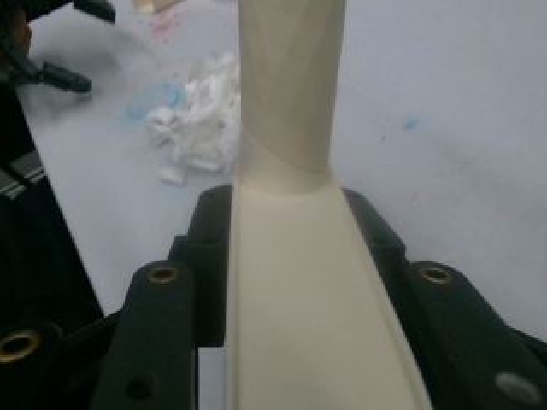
Could you estimate how far the surface at <161, 322> is from the camera? (Unit: cm) Number only.
Answer: 6
Could you estimate how far the surface at <7, 48> is from the camera? (Unit: cm) Number only.
Answer: 29
Could you estimate how far the surface at <4, 301> is from the camera? (Unit: cm) Number only.
Answer: 27
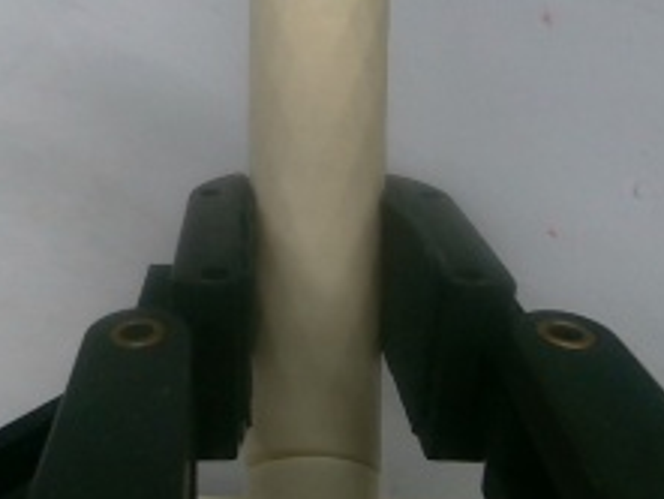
Could you estimate how far the surface at <175, 332> is from the camera? (Unit: cm) Number only.
Answer: 7
Could you estimate how far the surface at <641, 395> is from the camera? (Unit: cm) Number only.
Answer: 7
Could you estimate how far the surface at <548, 55> is from the camera? (Unit: cm) Number only.
Answer: 20
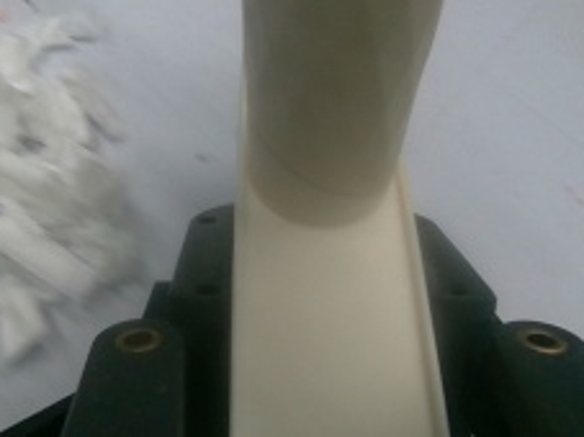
Could you estimate how far the surface at <484, 50> is from the camera? (Unit: cm) Number only.
Answer: 28
Could you estimate how far the surface at <101, 52> is from the camera? (Unit: cm) Number only.
Answer: 20
Could you estimate how far the surface at <3, 21> is from the camera? (Unit: cm) Number only.
Answer: 19
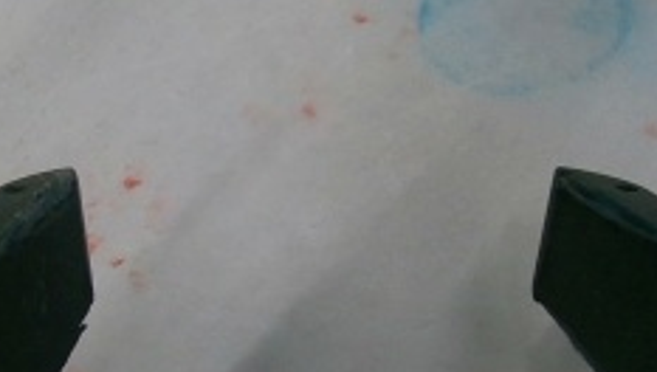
Could you estimate how far the surface at <63, 246> is from the camera? (Unit: cm) Number only.
Answer: 8
Could you estimate how far the surface at <15, 100> is from the camera? (Unit: cm) Number only.
Answer: 17
Could you estimate how far the surface at <277, 257> is from the camera? (Unit: cm) Number only.
Answer: 13
